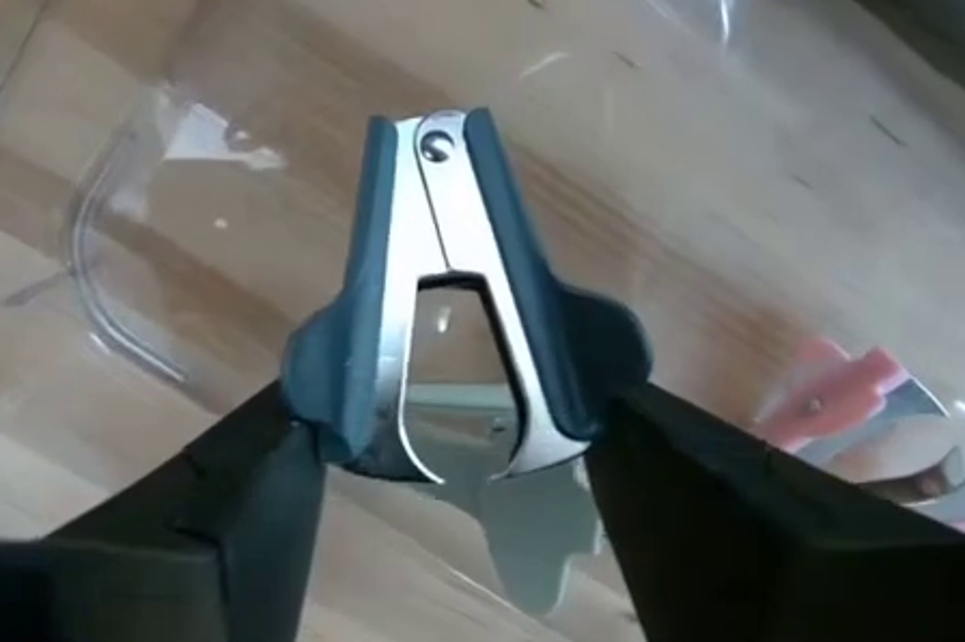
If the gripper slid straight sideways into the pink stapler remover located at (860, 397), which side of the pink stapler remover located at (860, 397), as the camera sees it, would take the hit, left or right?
left
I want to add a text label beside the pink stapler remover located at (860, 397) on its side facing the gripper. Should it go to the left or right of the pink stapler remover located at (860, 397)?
left
